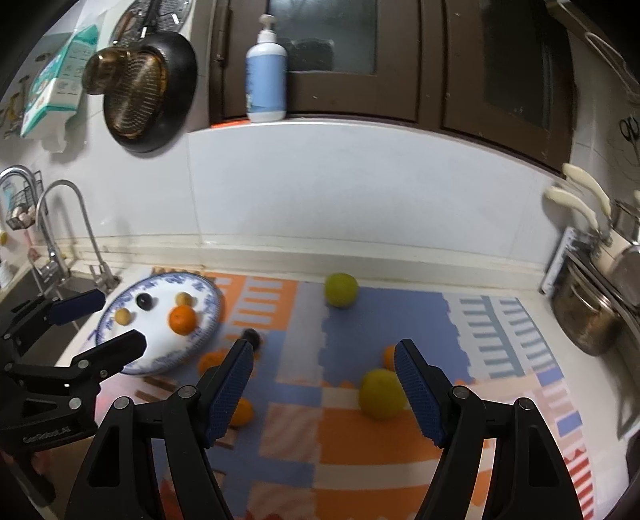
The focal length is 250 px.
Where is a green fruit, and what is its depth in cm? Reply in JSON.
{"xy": [341, 286], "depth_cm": 33.1}
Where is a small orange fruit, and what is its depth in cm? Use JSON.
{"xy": [183, 318], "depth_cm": 27.6}
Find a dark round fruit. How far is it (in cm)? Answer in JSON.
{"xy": [145, 302], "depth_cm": 31.0}
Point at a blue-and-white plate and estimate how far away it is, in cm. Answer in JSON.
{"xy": [167, 347], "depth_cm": 26.5}
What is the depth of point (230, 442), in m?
0.18
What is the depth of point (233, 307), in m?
0.34
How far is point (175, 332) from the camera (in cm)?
27.5
